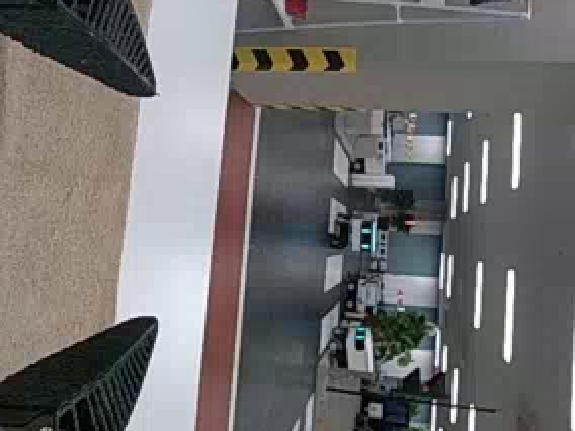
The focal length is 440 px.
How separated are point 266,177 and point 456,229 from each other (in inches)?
332.69

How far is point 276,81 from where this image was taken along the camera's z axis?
257.1 centimetres

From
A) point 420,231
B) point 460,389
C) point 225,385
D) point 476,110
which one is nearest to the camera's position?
point 476,110

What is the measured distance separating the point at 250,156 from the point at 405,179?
958.9 cm

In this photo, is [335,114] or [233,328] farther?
[335,114]

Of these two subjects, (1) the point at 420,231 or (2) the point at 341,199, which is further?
(1) the point at 420,231

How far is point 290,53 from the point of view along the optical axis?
2283 mm

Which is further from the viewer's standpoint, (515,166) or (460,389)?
(460,389)

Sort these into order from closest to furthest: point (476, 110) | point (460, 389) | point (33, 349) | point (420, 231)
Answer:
point (33, 349) < point (476, 110) < point (460, 389) < point (420, 231)

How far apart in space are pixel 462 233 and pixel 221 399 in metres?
8.67

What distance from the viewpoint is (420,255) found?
12062 millimetres

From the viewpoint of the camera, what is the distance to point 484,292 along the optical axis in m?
7.62

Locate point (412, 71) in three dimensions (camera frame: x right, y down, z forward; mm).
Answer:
(647, -746, 2205)

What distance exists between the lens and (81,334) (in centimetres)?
39.3

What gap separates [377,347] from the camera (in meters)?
8.59

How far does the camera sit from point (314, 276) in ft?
19.05

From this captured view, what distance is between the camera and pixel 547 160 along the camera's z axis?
188.03 inches

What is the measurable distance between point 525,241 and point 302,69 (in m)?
4.49

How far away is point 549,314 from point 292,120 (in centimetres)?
337.9

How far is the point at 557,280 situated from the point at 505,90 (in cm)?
284.0

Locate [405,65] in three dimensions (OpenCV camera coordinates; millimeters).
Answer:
(597, -755, 2144)

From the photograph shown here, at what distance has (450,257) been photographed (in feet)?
36.05

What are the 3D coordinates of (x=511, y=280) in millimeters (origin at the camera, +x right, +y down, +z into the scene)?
(3194, 928, 5997)
